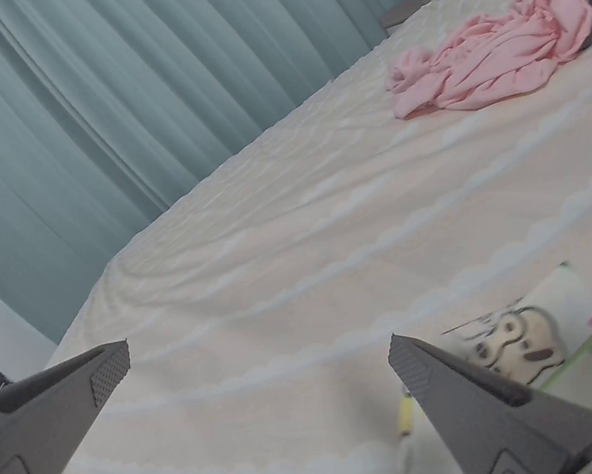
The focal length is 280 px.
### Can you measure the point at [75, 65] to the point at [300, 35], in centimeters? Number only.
99.4

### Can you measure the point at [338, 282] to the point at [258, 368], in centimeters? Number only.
9.7

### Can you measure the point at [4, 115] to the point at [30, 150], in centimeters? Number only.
24.1

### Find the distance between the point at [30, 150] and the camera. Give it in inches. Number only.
37.5

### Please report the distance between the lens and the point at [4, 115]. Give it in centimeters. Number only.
83.0

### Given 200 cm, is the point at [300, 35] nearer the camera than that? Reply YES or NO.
YES

